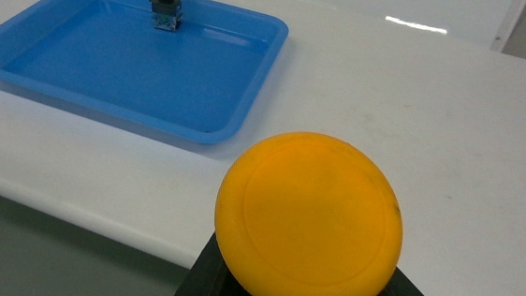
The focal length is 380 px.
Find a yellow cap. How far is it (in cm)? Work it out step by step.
Pixel: (308, 215)
Endpoints: (216, 230), (399, 220)
Size in pixels = √((399 - 216)² + (230 - 220)²) = 183 px
True size ≈ 3.5 cm
Distance = focal length · true size / size in pixels = 380 · 3.5 / 183 = 7.3 cm
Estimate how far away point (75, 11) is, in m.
0.54
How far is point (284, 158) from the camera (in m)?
0.08
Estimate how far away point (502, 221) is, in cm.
37.3
